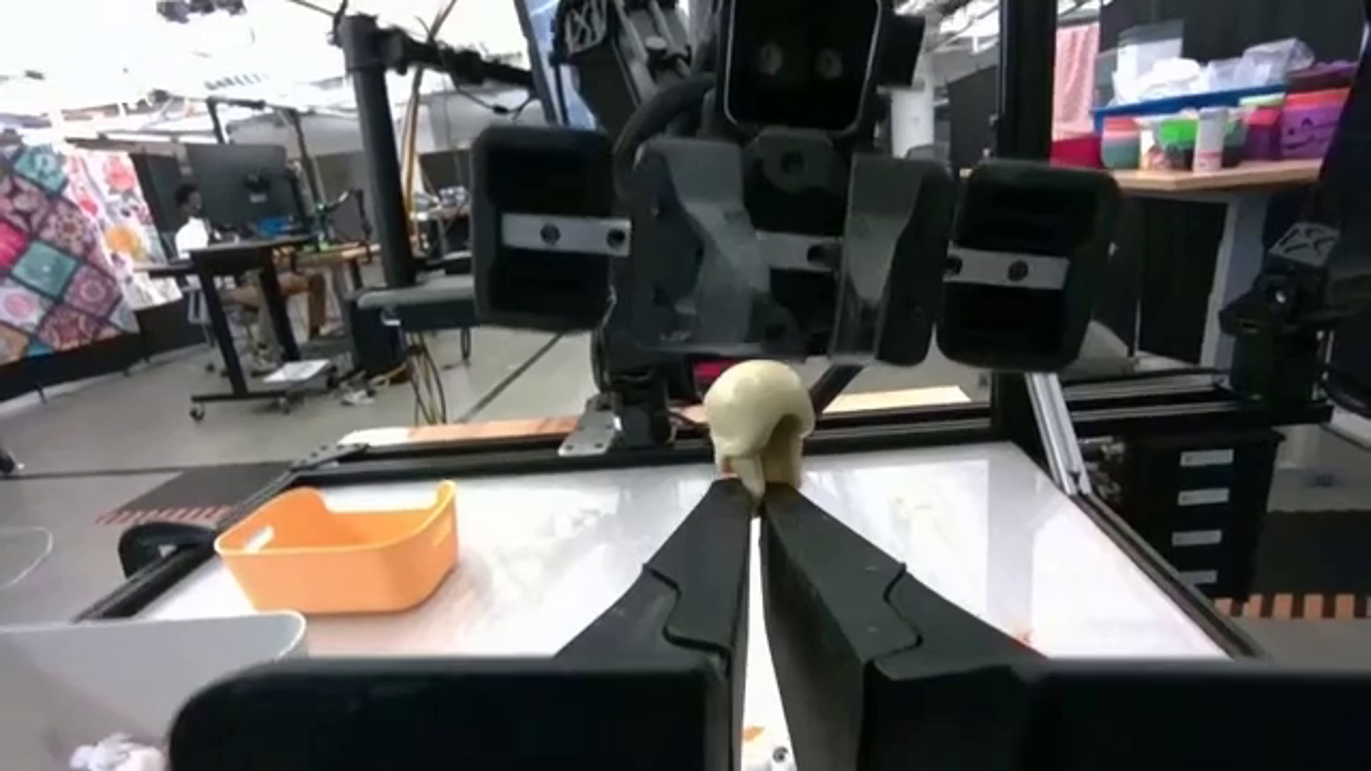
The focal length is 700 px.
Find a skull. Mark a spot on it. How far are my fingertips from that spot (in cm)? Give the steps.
Where the fingertips would meet: pixel (756, 513), depth ≈ 11.0 cm
Skull: pixel (759, 407), depth ≈ 10.8 cm
Ahead = object depth - fingertip depth = 10.8 - 11.0 = -0.2 cm
Right of the fingertips ≈ 0.0 cm
Down from the fingertips ≈ -1.7 cm
Distance = √(ahead² + right² + down²) = √((-0.2)² + 0.0² + (-1.7)²) = 1.7 cm
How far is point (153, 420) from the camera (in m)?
4.03
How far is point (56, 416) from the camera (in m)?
4.31
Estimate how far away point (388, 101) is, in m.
1.03
